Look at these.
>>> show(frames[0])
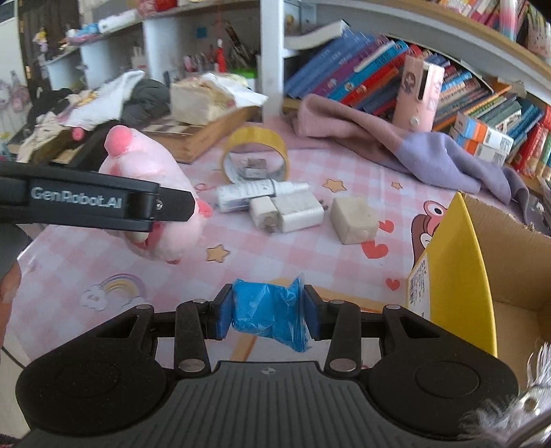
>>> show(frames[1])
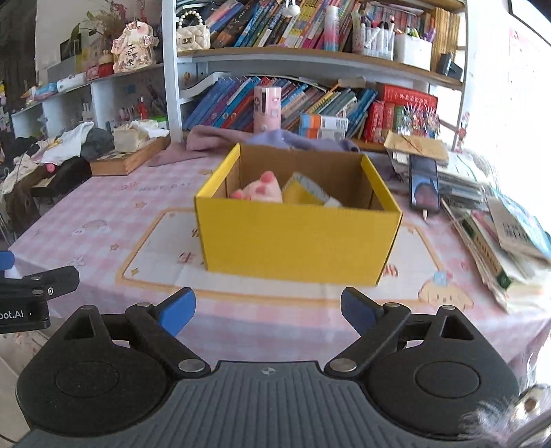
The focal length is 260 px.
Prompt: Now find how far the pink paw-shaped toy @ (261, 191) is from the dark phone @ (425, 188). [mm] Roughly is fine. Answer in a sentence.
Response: I get 378 mm.

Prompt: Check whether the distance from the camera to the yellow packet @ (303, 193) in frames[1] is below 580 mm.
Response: yes

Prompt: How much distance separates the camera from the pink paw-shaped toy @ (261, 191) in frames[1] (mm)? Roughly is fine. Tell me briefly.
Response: Approximately 397 mm.

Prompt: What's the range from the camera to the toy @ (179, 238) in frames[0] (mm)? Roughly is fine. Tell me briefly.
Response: Maybe 143 mm.

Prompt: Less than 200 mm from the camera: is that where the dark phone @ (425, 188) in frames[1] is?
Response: no

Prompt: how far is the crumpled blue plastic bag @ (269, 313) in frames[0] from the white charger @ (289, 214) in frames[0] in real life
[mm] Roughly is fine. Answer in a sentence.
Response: It comes to 166 mm.

